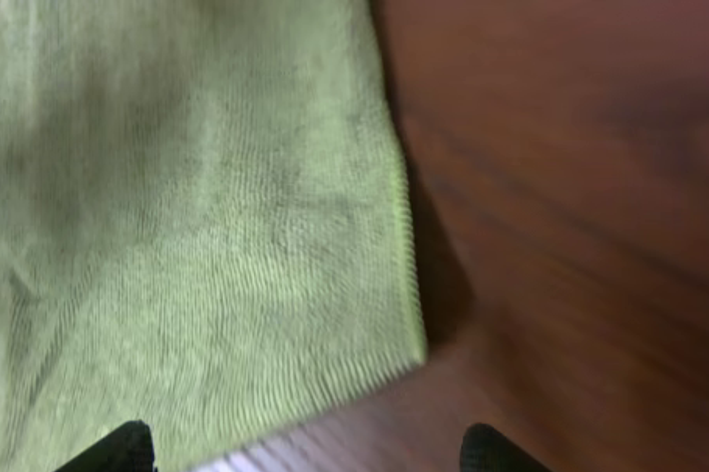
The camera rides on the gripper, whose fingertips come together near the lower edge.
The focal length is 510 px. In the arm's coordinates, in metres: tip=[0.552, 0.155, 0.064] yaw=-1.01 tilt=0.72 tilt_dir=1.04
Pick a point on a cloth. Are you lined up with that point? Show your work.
Cloth: at (153, 273)
Going straight down, the gripper lands at: (386, 430)
Error right in the image ≈ -0.092 m
Error up in the image ≈ 0.057 m
Image right, in the arm's axes = (cos(yaw), sin(yaw)) = (cos(-1.01), sin(-1.01)) = (0.532, -0.847)
Image up, in the arm's axes = (-sin(yaw), cos(yaw)) = (0.847, 0.532)
Move = error right * image right + error up * image up = -0.092 * (0.532, -0.847) + 0.057 * (0.847, 0.532) = (-0.001, 0.108) m
Target = tip + move = (0.552, 0.155) + (-0.001, 0.108) = (0.551, 0.263) m
Distance to move = sqrt((-0.001)^2 + 0.108^2) = 0.108 m
Lined up (within 0.02 m)? 0.108 >= 0.02, so no
